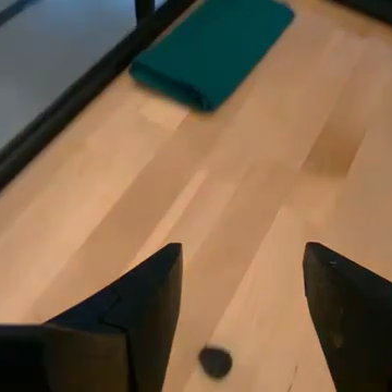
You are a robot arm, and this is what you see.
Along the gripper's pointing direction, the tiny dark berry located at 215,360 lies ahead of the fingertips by 12.6 cm.
